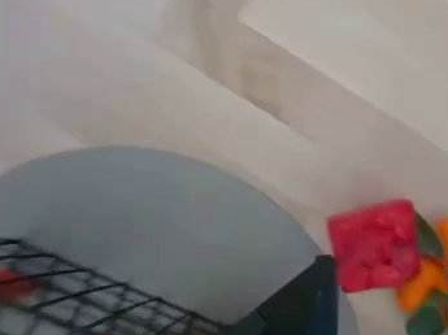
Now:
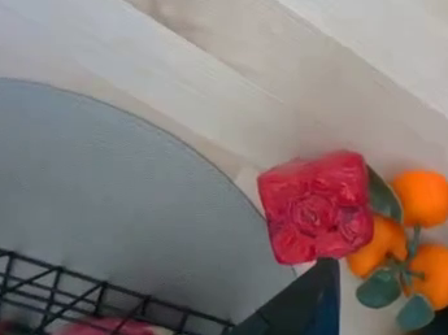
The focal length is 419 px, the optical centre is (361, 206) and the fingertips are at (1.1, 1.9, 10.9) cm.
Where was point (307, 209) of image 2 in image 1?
[367, 244]
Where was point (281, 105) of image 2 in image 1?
[345, 167]
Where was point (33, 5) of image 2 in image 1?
[162, 94]
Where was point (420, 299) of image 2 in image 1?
out of view
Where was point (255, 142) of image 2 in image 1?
[324, 196]
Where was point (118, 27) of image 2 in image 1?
[221, 108]
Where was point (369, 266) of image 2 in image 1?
[417, 300]
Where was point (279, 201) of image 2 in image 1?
[345, 238]
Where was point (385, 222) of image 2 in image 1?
[430, 260]
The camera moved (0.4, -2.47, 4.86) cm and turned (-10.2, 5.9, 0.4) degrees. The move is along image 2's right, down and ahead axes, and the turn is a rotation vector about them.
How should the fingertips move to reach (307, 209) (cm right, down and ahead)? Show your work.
Same point in image 1: (367, 244)
Lens distortion: small
Corrected for the turn = (367, 244) rotated by (10.2, -5.9, -0.4) degrees = (324, 169)
Shift in y = 169 − 209 = -40 px
Pixels from centre = 169 − 206 = -37 px
Depth = (focal length × move down − pixels from centre × move ahead) ÷ shift = (419 × (-2.47) − (-37) × 4.86) ÷ (-40) = (-1034.93 − (-179.82)) ÷ (-40) = -855.11 ÷ (-40) = 21.4 cm
Right of the camera = (x − centre x) × depth ÷ focal length = (307 − 361) × 21.4 ÷ 419 = -2.8 cm
Down from the camera = (y − centre y) × depth ÷ focal length = (209 − 206) × 21.4 ÷ 419 = 0.2 cm
Offset = (right, down, depth) − fingertips = (-2.8, 0.2, 21.4) − (1.1, 1.9, 10.9) = (-3.9, -1.7, 10.5) cm
If I closed now, would that point be between the fingertips? no
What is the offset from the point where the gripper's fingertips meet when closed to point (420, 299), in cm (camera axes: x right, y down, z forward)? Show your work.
Same point in image 1: out of view, so can't triangulate
Depth ≈ 25.6 cm
Right of the camera = (x − centre x) × depth ÷ focal length = (420 − 361) × 25.6 ÷ 419 = 3.6 cm
Down from the camera = (y − centre y) × depth ÷ focal length = (299 − 206) × 25.6 ÷ 419 = 5.7 cm
Offset = (right, down, depth) − fingertips = (3.6, 5.7, 25.6) − (1.1, 1.9, 10.9) = (2.5, 3.8, 14.7) cm
If I closed now, would that point be between the fingertips? no
